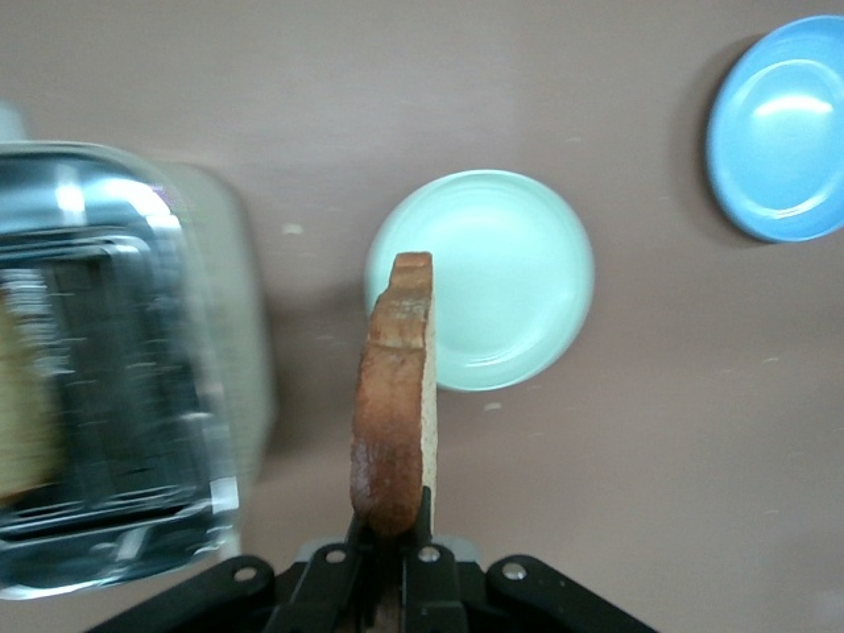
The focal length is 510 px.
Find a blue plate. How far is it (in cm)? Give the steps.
Pixel: (774, 139)
Edges: (775, 30), (775, 240)
Size in pixels = 240 - 30 = 210 px
Real size ~ 18.8 cm
Distance from the camera = focal length * real size / size in pixels = 510 * 18.8 / 210 = 45.7 cm
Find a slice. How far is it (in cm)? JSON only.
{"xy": [393, 427], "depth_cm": 12.3}
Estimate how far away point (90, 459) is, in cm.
28.7
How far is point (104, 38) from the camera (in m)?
0.396
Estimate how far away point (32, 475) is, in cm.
25.8
